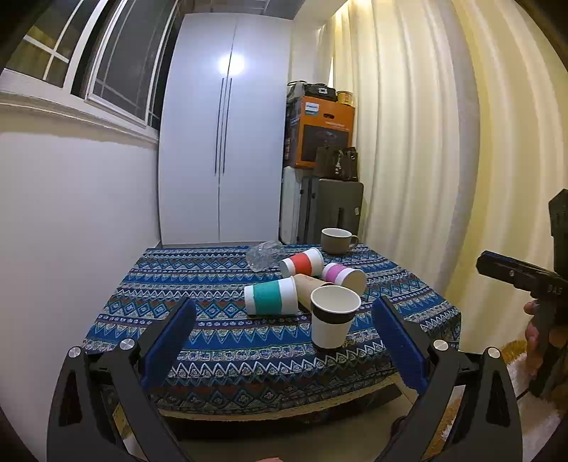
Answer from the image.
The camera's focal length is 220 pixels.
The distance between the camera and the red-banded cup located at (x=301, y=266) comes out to 50.3 centimetres.
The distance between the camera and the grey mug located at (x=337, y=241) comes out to 67.5 centimetres.
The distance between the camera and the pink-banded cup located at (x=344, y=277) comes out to 42.5 centimetres.
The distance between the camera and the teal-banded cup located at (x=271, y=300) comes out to 36.3 centimetres.
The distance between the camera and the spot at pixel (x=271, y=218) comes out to 184.0 centimetres.
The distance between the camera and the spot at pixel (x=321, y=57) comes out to 154.0 centimetres.
